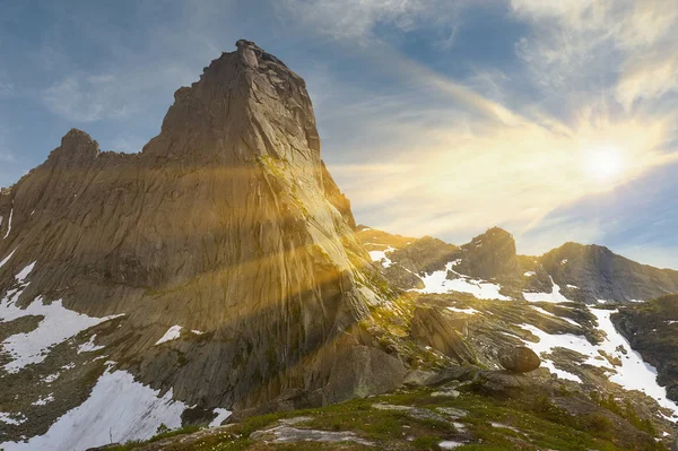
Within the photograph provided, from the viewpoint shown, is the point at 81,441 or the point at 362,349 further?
the point at 81,441

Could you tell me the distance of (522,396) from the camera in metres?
38.2

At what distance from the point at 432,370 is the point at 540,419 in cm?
2605

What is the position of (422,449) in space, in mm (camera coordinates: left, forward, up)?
(-4721, 21703, -12717)

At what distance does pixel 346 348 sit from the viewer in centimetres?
6366

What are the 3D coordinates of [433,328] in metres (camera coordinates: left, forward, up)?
(-18.66, 75.50, -20.33)

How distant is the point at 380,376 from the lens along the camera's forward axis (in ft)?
168

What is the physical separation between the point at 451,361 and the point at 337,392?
1063 inches

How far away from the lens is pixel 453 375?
4681cm

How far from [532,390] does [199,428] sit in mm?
32050

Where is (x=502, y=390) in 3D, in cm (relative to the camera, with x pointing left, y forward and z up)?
(-1686, 3944, -1704)

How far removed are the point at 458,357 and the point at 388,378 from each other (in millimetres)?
27695

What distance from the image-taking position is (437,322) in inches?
3004

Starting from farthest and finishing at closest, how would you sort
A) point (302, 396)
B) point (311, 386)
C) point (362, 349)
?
point (311, 386), point (362, 349), point (302, 396)

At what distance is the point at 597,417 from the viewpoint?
31.7 m

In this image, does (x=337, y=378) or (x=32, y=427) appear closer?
(x=337, y=378)

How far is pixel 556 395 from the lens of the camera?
38969 millimetres

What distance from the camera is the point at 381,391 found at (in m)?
47.9

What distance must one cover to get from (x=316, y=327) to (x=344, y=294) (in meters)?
9.03

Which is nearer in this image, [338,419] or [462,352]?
[338,419]

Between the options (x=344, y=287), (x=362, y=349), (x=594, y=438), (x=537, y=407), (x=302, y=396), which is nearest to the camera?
(x=594, y=438)

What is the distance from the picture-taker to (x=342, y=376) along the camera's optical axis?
2014 inches

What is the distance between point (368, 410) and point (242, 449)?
13.7 meters
